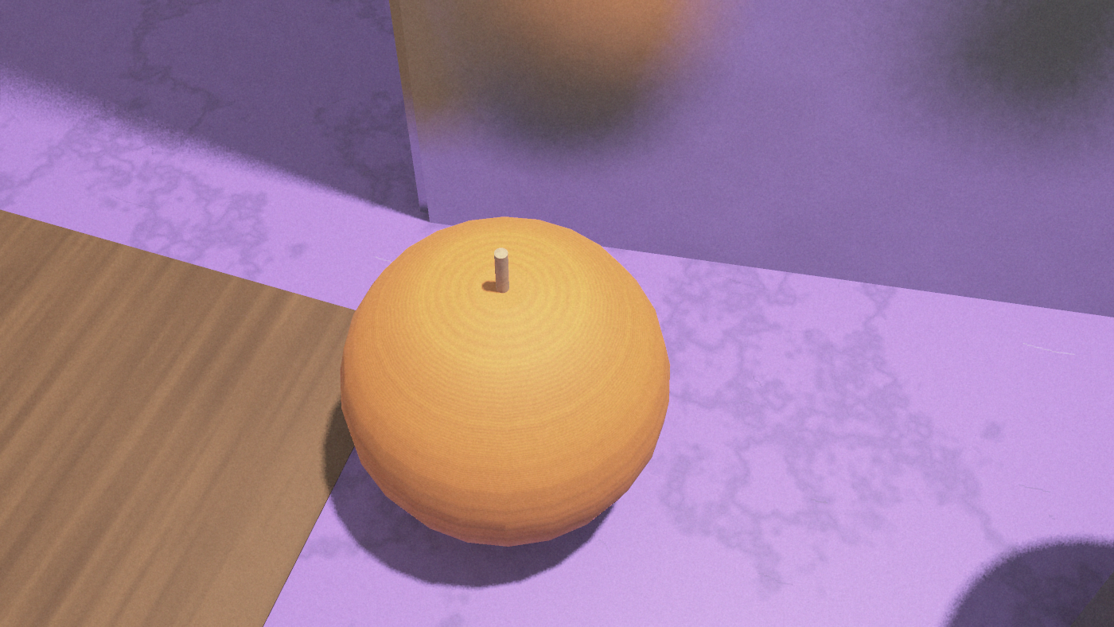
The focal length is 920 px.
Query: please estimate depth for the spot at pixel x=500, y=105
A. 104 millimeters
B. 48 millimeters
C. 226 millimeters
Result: C.
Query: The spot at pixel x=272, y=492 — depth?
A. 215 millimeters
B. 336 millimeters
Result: A.
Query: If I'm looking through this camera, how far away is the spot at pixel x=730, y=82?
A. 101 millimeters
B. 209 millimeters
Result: B.
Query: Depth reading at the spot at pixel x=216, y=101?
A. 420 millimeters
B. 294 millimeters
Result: B.
